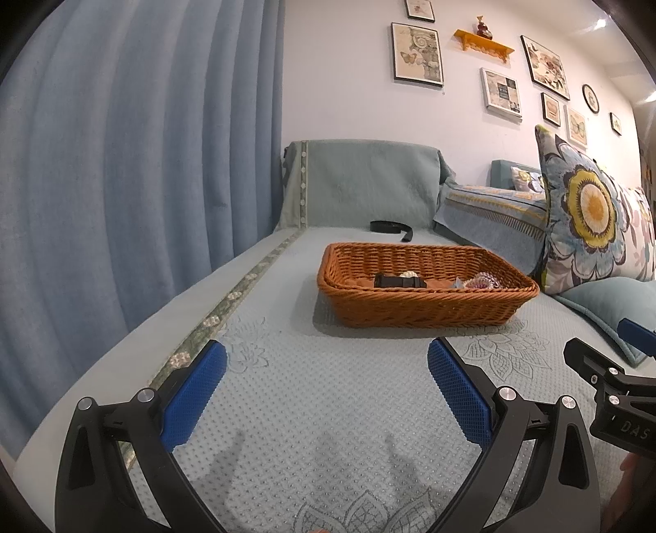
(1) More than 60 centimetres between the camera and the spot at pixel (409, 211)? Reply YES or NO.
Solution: YES
